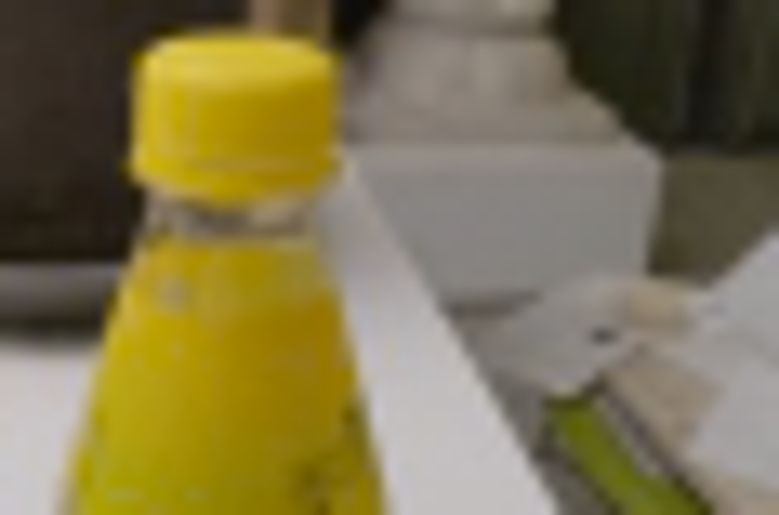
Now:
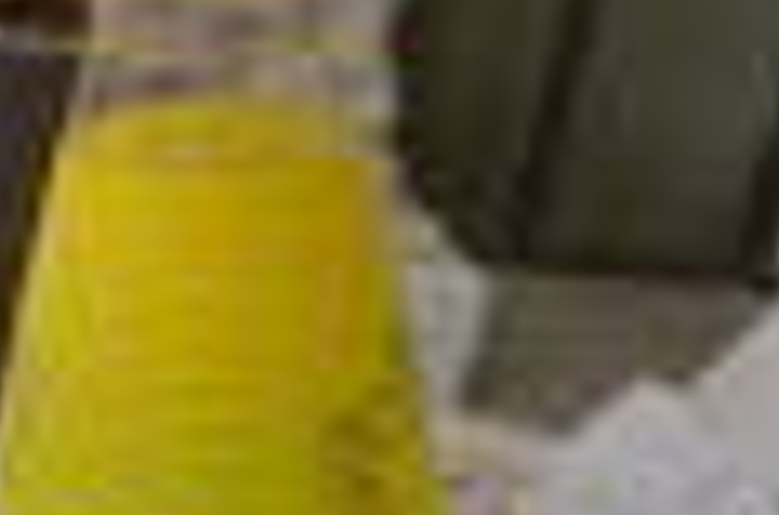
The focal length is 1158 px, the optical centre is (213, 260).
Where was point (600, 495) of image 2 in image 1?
[748, 336]
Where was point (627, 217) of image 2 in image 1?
out of view
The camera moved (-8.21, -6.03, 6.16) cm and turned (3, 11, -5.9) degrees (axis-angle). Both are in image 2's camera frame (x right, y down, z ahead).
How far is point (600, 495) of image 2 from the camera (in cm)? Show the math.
Same point in image 1: (748, 336)
Lens distortion: too large to triangulate
Estimated depth ≈ 118.9 cm
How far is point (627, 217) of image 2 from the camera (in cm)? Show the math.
Same point in image 1: out of view, so can't triangulate
Estimated depth ≈ 354.2 cm
